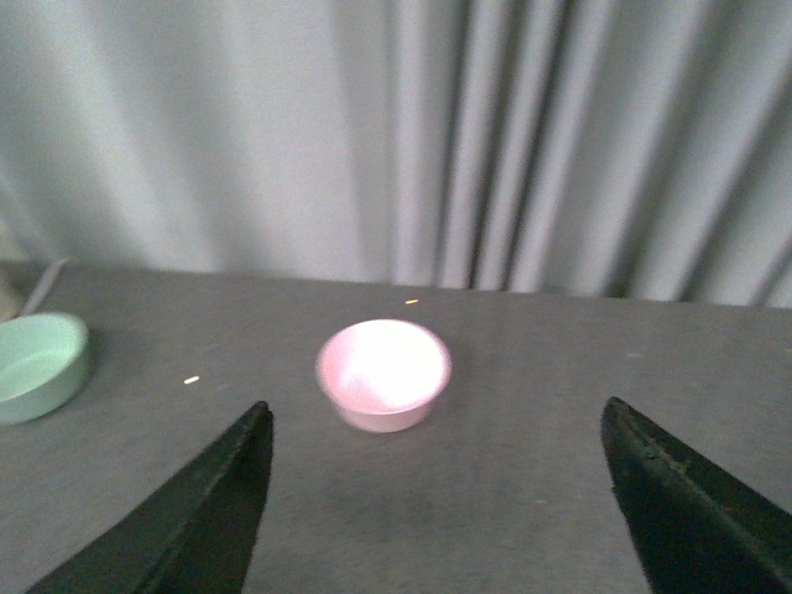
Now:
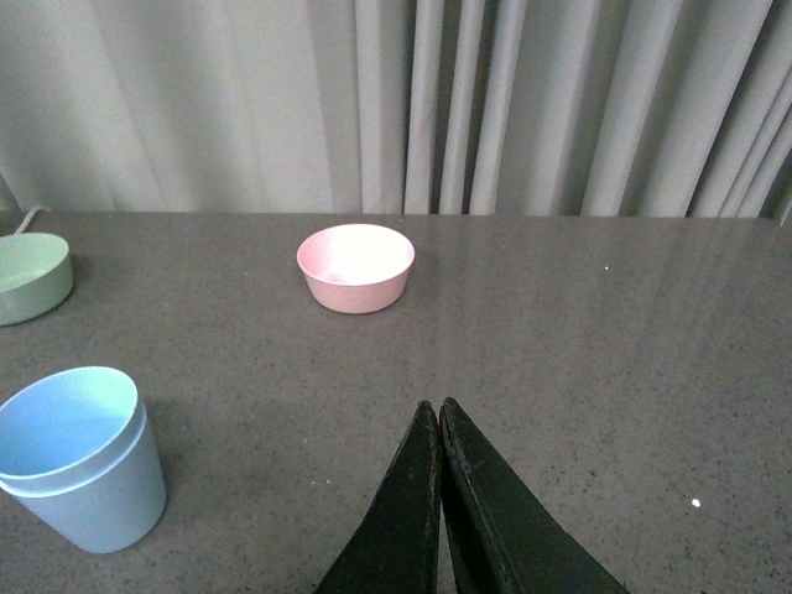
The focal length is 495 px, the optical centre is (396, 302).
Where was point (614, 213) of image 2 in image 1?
[671, 295]
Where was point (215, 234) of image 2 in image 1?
[238, 306]
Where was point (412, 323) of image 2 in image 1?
[440, 448]
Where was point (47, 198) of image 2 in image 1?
[71, 250]
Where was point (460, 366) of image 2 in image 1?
[490, 516]
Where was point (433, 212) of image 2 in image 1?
[471, 285]
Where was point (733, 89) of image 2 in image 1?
out of view
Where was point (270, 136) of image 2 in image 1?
[299, 205]
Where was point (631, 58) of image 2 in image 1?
[705, 147]
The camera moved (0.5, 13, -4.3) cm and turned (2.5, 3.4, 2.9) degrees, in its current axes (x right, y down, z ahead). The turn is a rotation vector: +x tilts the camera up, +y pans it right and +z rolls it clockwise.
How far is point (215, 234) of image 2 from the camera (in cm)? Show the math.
In image 1: (238, 306)
Lens distortion: small
Without the rotation = (238, 306) rotated by (-2.5, -3.4, -2.9) degrees = (206, 337)
Parallax in y = 337 - 234 = 103 px
Pixels from centre = 337 - 302 = 35 px
Depth = (focal length * move down - pixels from centre * move ahead) / parallax = (495 * 13 - 35 * (-4.3)) / 103 = (6435 - (-150.5)) / 103 = 6585.5 / 103 = 63.9 cm
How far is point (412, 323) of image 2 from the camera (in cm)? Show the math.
In image 1: (440, 448)
Lens distortion: small
Without the rotation = (440, 448) rotated by (-2.5, -3.4, -2.9) degrees = (419, 469)
Parallax in y = 469 - 323 = 146 px
Pixels from centre = 469 - 302 = 167 px
Depth = (focal length * move down - pixels from centre * move ahead) / parallax = (495 * 13 - 167 * (-4.3)) / 146 = (6435 - (-718.1)) / 146 = 7153.1 / 146 = 49.0 cm
